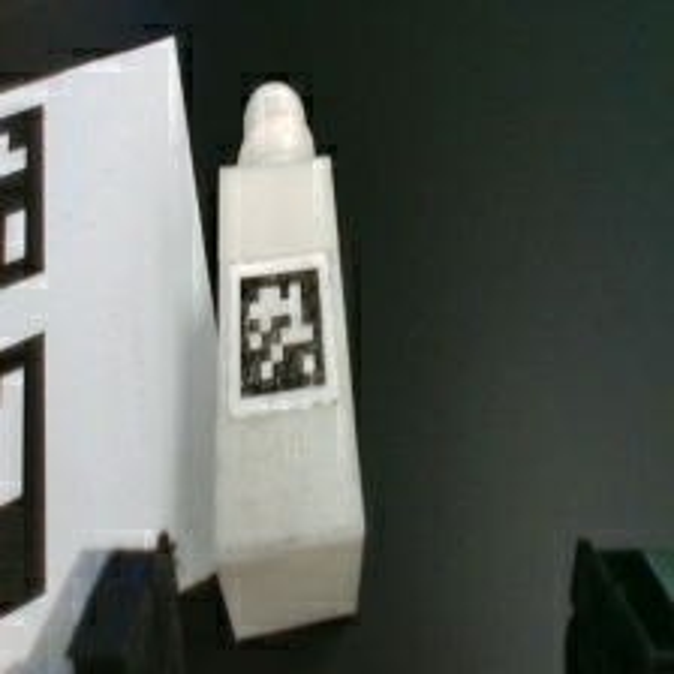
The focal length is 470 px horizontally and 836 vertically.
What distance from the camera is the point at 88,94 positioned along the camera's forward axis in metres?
0.18

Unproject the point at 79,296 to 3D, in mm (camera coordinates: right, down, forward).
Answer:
(-82, -6, 150)

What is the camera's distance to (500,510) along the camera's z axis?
0.13m

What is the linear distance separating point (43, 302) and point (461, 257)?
134 mm

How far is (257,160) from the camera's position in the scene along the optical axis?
0.449 ft

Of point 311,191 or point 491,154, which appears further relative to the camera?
point 491,154

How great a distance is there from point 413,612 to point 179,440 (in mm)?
70

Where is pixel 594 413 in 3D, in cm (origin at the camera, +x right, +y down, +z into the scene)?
(7.5, 1.4, 14.3)

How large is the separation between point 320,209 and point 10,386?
0.10 metres

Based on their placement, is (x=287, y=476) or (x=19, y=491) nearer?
(x=287, y=476)

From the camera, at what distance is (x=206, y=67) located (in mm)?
189

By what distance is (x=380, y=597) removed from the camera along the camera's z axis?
0.12 metres

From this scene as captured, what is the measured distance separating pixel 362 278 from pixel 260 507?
2.78 inches

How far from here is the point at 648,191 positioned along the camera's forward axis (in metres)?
0.17

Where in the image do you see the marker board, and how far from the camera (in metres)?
(85, 332), 0.145 metres

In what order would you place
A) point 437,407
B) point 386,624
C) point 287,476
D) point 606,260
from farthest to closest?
point 606,260
point 437,407
point 386,624
point 287,476

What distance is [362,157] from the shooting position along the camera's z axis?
175 mm

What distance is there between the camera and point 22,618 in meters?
0.12
